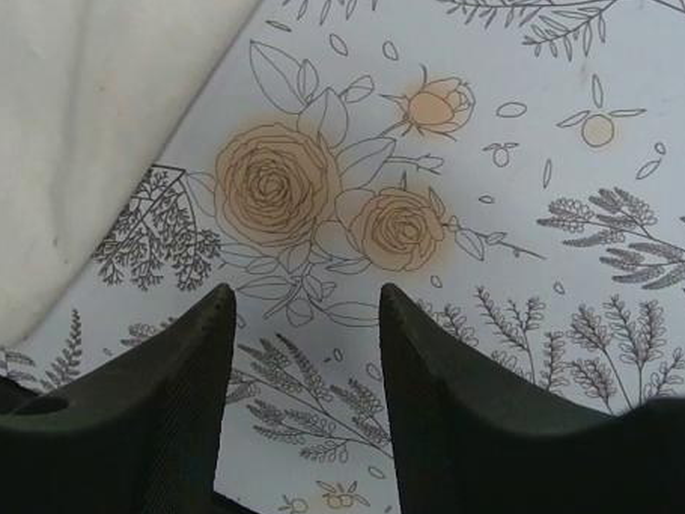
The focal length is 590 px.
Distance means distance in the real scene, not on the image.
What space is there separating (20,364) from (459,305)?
154mm

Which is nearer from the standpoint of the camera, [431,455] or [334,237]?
[431,455]

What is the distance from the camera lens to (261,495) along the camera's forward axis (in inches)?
8.36

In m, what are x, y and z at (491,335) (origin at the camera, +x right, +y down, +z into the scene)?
(0.047, 0.025, 0.192)

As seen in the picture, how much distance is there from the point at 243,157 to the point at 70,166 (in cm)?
5.6

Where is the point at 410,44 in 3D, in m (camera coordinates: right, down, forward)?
(0.020, -0.062, 0.171)

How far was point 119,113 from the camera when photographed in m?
0.176

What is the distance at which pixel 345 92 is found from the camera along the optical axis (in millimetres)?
176

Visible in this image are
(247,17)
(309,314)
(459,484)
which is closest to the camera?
(459,484)

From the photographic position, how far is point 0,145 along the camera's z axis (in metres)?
0.184

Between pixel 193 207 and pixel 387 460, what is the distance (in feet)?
0.351

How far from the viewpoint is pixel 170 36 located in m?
0.171

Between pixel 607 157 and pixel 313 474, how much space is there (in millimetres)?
140

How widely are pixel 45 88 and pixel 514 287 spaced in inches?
6.28

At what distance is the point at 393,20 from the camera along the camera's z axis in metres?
0.170

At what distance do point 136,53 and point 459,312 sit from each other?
128 millimetres

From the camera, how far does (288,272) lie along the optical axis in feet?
0.627

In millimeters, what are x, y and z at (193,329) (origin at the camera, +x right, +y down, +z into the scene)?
(-28, 13, 109)

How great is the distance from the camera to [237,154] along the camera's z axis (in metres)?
0.183

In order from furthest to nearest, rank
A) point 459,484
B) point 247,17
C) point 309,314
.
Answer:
1. point 309,314
2. point 247,17
3. point 459,484

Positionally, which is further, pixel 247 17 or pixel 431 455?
pixel 247 17

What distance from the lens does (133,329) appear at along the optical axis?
0.200 meters
